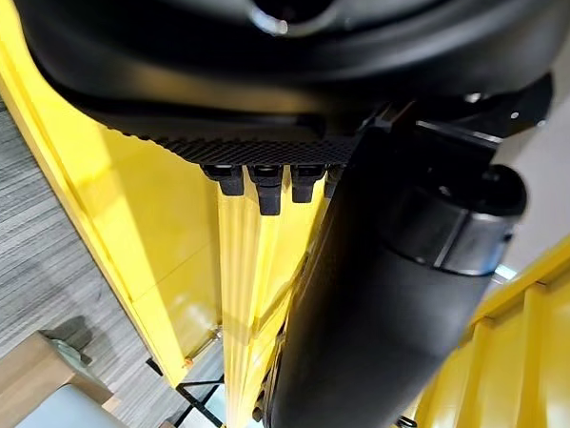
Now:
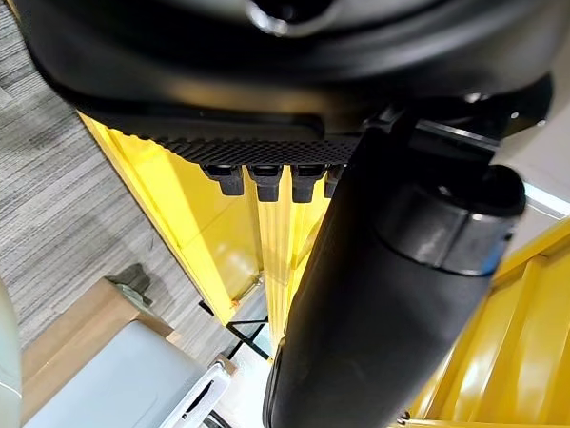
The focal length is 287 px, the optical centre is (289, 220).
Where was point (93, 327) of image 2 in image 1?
[17, 392]
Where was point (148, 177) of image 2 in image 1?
[105, 225]
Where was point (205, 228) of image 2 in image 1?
[161, 279]
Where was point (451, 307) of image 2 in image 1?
on the gripper
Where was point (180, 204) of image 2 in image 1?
[136, 253]
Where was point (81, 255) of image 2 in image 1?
[14, 307]
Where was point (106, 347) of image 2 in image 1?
[29, 417]
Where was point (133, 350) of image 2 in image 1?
[62, 421]
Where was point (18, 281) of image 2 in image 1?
out of view
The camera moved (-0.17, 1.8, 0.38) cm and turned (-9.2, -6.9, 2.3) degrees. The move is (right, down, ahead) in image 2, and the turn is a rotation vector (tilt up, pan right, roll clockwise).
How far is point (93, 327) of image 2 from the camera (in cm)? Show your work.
Same point in image 1: (17, 392)
Lens distortion: small
With the camera's turn undone = (17, 392) rotated by (9.2, 6.9, -2.3) degrees = (98, 330)
Parallax in x = 98 - 93 = 5 px, too small to triangulate
Depth by eye ≈ 80.2 cm
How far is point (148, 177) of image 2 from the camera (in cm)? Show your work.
Same point in image 1: (105, 225)
Lens distortion: small
With the camera's turn undone = (105, 225) rotated by (9.2, 6.9, -2.3) degrees = (149, 186)
Parallax in y = 186 - 177 = 9 px, too small to triangulate
Depth by eye ≈ 60.8 cm
